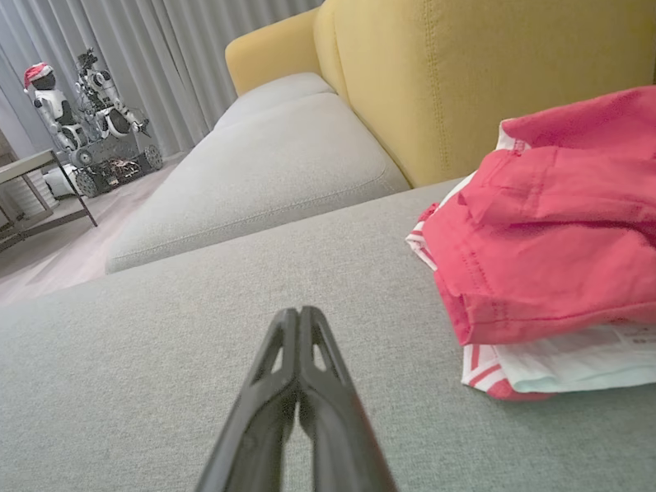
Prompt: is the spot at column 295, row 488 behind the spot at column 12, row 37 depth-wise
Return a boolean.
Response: false

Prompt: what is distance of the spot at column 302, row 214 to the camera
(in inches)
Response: 26.3 inches

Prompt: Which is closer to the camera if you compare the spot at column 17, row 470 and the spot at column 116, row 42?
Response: the spot at column 17, row 470

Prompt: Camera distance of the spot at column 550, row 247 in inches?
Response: 7.4 inches

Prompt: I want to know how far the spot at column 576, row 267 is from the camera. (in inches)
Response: 7.1 inches

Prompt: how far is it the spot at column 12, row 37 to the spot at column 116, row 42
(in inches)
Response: 34.3 inches

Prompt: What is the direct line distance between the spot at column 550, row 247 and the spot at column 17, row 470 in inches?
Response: 13.1 inches

